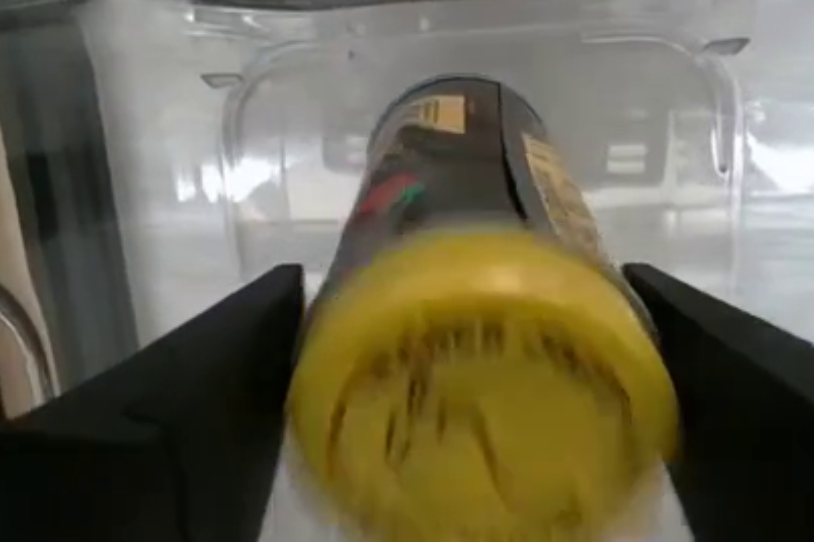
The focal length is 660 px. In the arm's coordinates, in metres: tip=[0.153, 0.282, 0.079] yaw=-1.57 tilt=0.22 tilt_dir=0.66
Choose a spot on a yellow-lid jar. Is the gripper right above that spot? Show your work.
Yellow-lid jar: pixel (476, 350)
Spot straight below the gripper: (468, 298)
Offset right in the image ~ 0.003 m
Offset up in the image ~ 0.007 m, after correcting for the viewing angle (in raw pixels, the point is below the landing spot)
Image right, in the arm's axes = (cos(yaw), sin(yaw)) = (cos(-1.57), sin(-1.57)) = (0.001, -1.000)
Image up, in the arm's axes = (-sin(yaw), cos(yaw)) = (1.000, 0.001)
Move = offset right * image right + offset up * image up = 0.003 * (0.001, -1.000) + 0.007 * (1.000, 0.001) = (0.007, -0.003) m
Goal = tip + move = (0.153, 0.282) + (0.007, -0.003) = (0.160, 0.279) m
Length of the move = sqrt(0.007**2 + (-0.003)**2) = 0.008 m
Lined up (within 0.02 m)? 0.008 < 0.02, so yes
